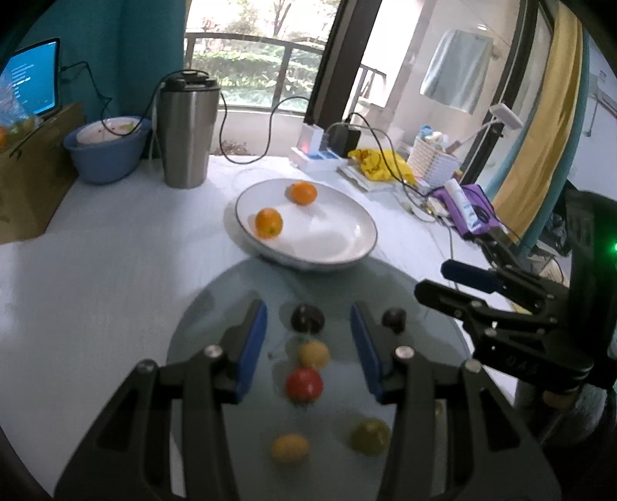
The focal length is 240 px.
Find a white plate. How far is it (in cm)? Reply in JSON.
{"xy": [331, 234], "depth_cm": 30.6}
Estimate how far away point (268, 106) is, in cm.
171.0
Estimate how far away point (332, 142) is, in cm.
48.5
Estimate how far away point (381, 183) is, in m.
0.44
